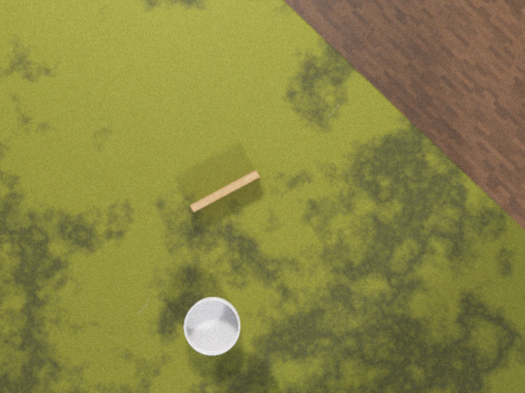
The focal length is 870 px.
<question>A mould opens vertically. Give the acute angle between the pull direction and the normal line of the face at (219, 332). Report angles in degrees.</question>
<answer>0</answer>
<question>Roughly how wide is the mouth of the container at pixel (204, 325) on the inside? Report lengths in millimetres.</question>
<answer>65</answer>
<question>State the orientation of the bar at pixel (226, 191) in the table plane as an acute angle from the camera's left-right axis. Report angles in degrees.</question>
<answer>28</answer>
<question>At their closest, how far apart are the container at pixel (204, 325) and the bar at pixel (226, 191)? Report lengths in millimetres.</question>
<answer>108</answer>
